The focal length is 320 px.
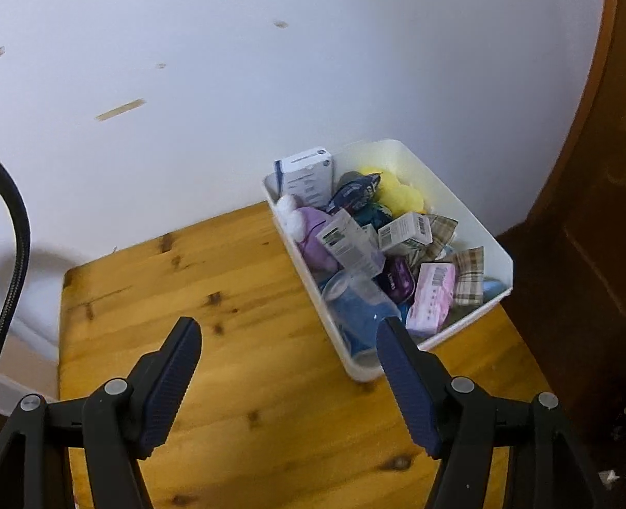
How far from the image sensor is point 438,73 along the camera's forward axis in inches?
19.42

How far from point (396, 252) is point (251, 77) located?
0.308 m

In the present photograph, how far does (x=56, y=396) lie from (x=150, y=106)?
462 millimetres

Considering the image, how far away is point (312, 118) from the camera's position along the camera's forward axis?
1.528 ft

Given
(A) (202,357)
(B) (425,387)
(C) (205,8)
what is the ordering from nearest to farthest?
(B) (425,387), (C) (205,8), (A) (202,357)

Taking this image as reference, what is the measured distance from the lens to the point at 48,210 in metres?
0.371

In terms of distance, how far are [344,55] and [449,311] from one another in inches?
15.14

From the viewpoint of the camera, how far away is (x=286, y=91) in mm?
412

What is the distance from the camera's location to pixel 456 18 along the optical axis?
414mm

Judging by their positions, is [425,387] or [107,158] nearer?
[425,387]

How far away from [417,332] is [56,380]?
21.01 inches

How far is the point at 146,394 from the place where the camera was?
7.1 centimetres

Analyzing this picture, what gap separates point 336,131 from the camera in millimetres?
503

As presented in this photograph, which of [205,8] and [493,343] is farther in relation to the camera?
[493,343]

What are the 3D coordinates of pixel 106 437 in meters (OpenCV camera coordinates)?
(-0.047, 0.044, 0.054)

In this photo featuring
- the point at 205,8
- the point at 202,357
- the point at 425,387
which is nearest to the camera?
the point at 425,387

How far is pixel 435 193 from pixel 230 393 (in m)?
0.401

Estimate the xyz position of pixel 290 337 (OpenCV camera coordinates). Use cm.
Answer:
(-2.8, 11.0, 41.1)

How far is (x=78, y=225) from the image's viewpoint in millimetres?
421

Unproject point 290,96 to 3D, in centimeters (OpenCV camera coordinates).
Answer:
(-2.9, -23.0, 42.1)

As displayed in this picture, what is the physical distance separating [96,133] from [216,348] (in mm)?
340

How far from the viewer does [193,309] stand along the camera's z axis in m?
0.431
